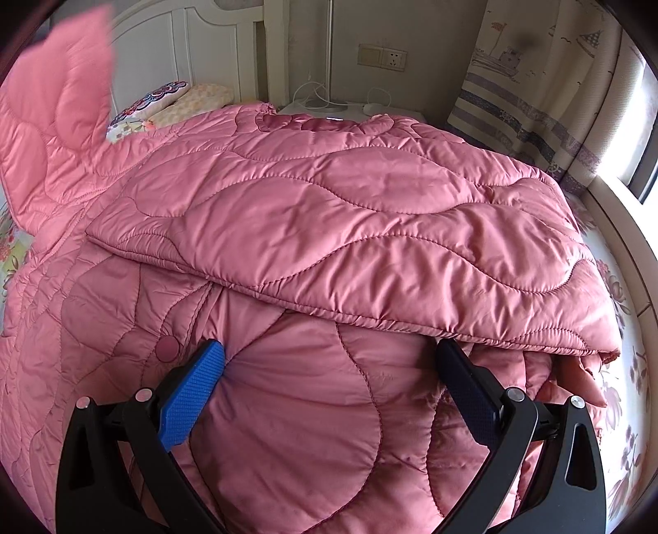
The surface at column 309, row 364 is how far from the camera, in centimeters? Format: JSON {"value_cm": 9.9}
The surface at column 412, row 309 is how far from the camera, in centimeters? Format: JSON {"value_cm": 9.5}
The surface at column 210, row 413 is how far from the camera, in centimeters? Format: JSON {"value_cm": 8.4}
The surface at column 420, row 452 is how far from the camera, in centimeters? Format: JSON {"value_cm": 7.6}
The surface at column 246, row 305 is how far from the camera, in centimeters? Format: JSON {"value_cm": 11.5}
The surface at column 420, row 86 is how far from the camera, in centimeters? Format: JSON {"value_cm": 72.6}
